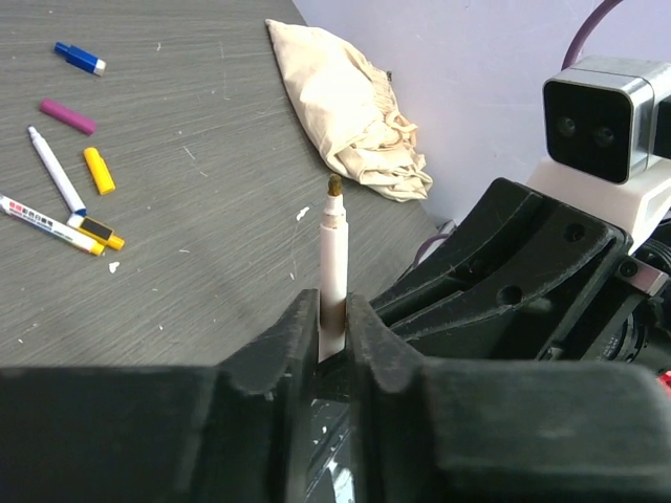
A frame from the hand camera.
Suppose the image is mirrored across its horizontal midline. Is the magenta cap near [85, 125] then left or right of centre? Return JSON.
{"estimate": "left"}
Of the right or left border of the picture, which does the magenta cap near [85, 125] sit nearer to? Return JSON.
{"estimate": "left"}
Coming at the yellow cap near [103, 180] from the side nearest the gripper: is that from the left or right in the image? Return JSON.
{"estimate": "right"}
